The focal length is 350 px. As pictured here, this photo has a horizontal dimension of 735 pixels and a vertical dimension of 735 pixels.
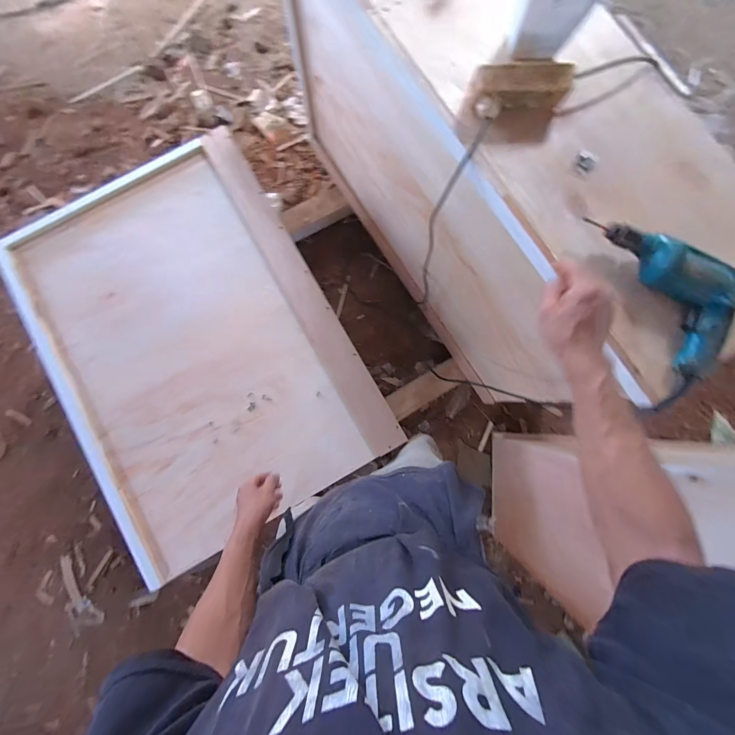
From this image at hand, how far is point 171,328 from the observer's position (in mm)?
932

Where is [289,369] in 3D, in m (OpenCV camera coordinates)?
(-0.213, 0.004, 0.931)

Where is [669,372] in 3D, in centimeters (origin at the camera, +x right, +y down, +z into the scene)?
(46.7, 0.6, 55.4)

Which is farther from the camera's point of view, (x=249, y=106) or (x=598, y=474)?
(x=249, y=106)

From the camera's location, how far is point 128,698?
0.310 m

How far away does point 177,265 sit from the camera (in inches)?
37.63

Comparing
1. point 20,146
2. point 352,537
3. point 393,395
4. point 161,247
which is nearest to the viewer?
point 352,537

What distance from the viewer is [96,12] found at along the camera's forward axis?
150.6 cm

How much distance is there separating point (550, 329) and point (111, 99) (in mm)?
2119

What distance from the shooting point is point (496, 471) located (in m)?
1.239

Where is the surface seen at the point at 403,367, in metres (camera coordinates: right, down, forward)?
(0.138, -0.004, 1.384)

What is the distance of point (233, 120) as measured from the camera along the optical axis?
1492 mm

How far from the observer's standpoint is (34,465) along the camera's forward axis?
4.303 feet

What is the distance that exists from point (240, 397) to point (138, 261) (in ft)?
1.633

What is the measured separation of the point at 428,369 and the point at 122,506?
1049mm

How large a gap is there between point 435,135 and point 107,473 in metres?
1.104

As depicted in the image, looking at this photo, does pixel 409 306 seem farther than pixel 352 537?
Yes

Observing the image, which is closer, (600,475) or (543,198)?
(600,475)

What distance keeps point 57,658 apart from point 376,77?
88.11 inches

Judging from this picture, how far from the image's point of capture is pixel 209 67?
4.925 feet

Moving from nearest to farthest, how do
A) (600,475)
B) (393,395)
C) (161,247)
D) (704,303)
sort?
(600,475) < (704,303) < (161,247) < (393,395)

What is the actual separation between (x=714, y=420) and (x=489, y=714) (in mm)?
1682

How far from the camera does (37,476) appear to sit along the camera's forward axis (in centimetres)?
130.2
